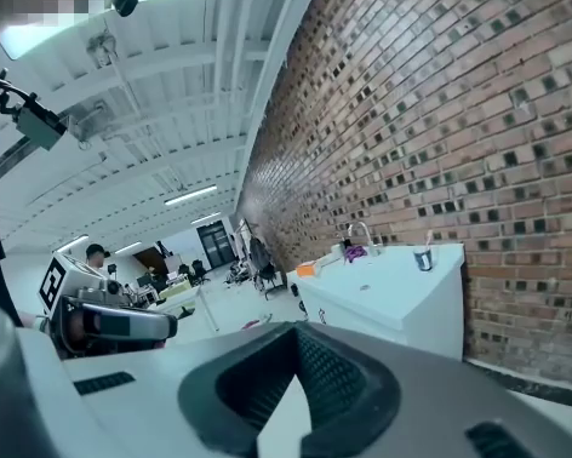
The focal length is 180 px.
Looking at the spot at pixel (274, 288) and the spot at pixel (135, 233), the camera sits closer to the spot at pixel (274, 288).
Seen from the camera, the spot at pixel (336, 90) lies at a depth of 0.94 meters.
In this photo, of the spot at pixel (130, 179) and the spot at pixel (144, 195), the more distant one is the spot at pixel (144, 195).
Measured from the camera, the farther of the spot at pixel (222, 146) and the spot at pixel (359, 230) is the spot at pixel (222, 146).
